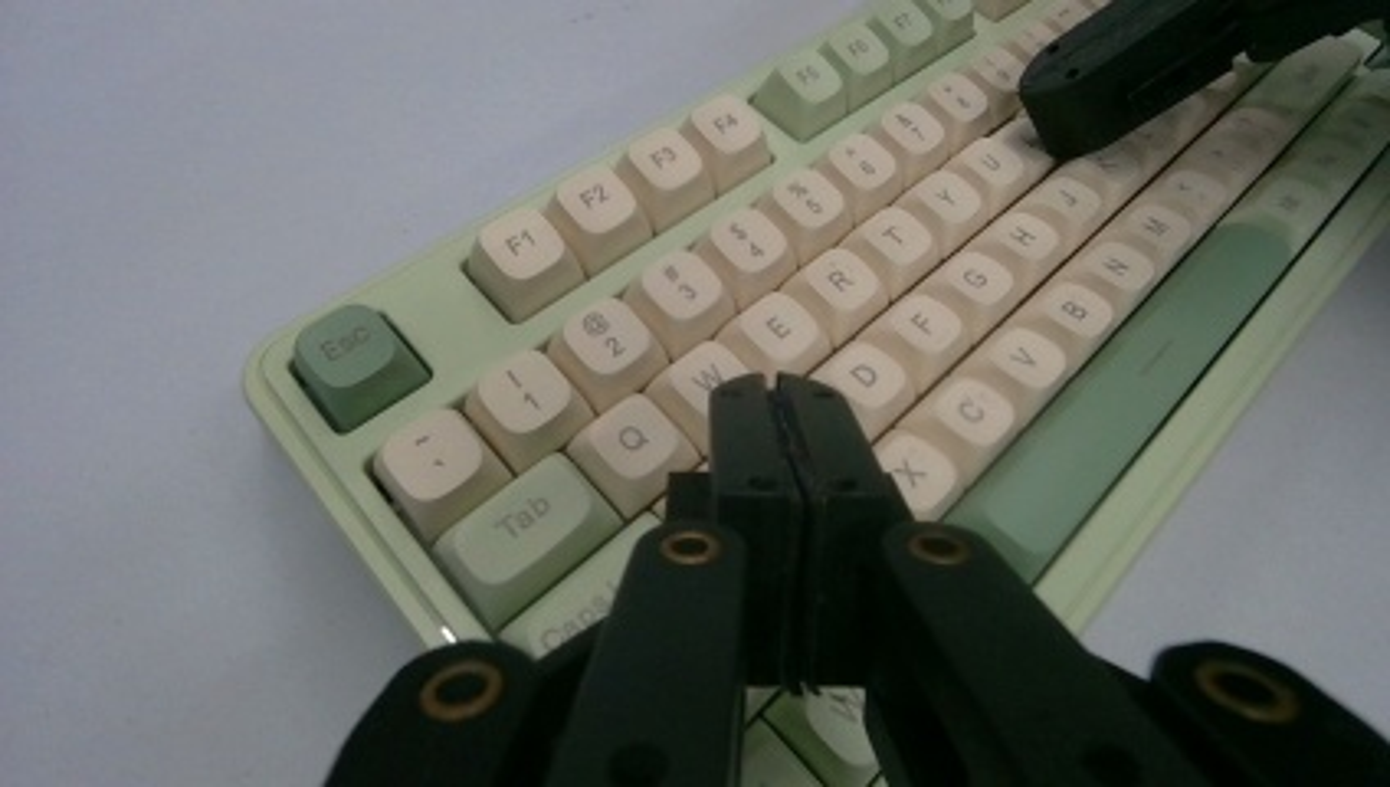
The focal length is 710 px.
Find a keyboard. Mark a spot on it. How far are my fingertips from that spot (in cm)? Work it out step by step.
Where the fingertips would meet: pixel (760, 435), depth ~ 11.2 cm
Keyboard: pixel (837, 231), depth ~ 15.8 cm
Ahead = object depth - fingertip depth = 15.8 - 11.2 = 4.6 cm
Right of the fingertips ~ 2.2 cm
Down from the fingertips ~ -4.3 cm
Straight-line distance = sqrt(ahead**2 + right**2 + down**2) = sqrt(4.6**2 + 2.2**2 + (-4.3)**2) = 6.7 cm
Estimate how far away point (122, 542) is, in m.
0.14
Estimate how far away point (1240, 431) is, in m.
0.17
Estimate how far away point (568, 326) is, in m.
0.13
